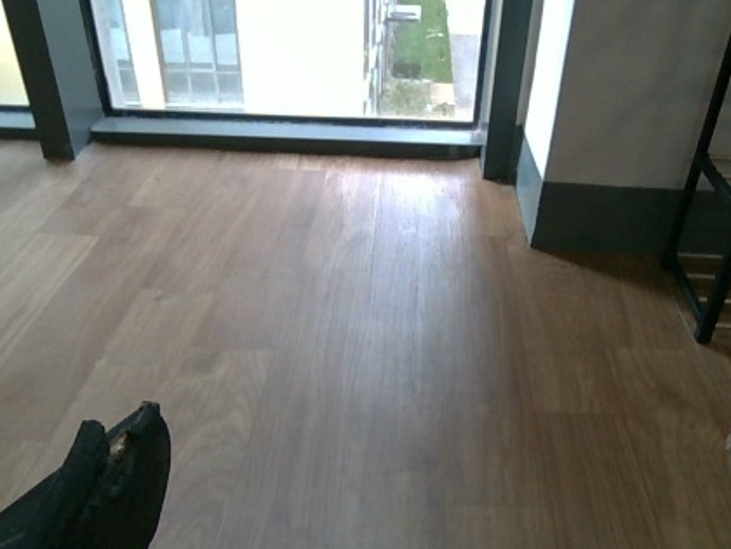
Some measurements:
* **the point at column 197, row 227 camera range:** 46.1 inches
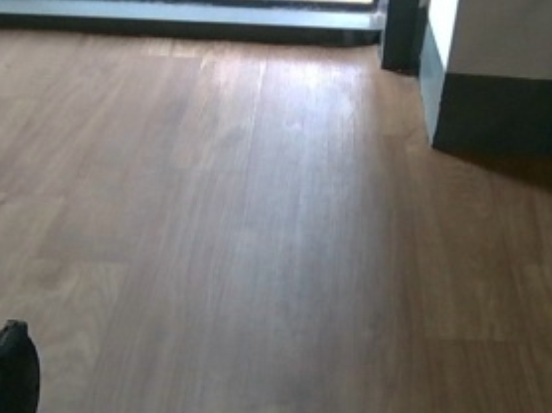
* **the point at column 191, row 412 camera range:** 28.3 inches
